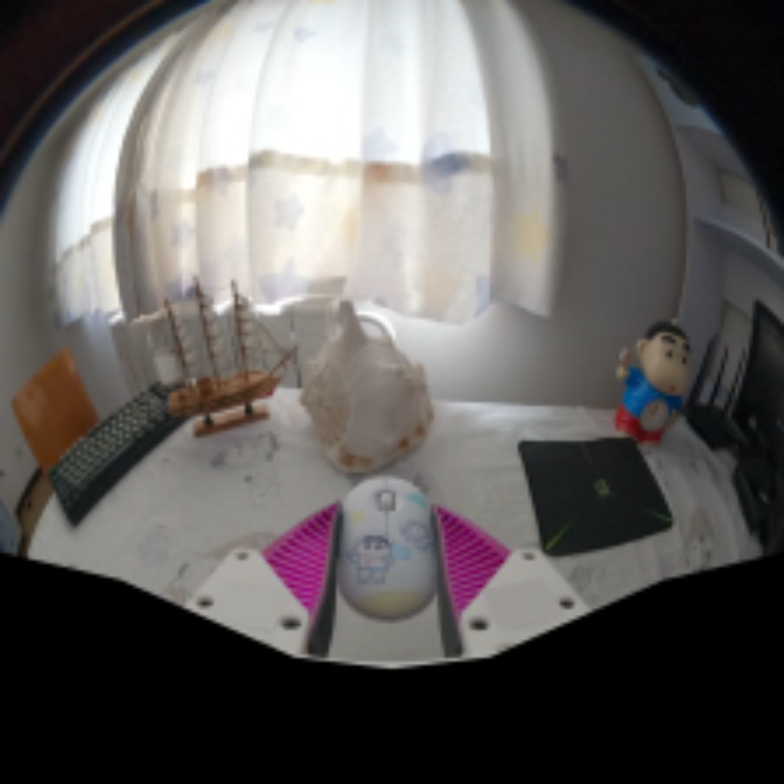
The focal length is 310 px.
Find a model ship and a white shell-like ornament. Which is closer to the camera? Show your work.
Model ship: pixel (222, 400), depth ≈ 40.4 cm
White shell-like ornament: pixel (369, 407), depth ≈ 35.8 cm
Compare the depths: 35.8 < 40.4
Closer to the camera: white shell-like ornament
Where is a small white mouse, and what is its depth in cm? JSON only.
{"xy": [386, 568], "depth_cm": 10.4}
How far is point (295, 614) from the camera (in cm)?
6.4
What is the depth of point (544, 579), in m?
0.076
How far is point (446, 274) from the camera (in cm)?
52.2
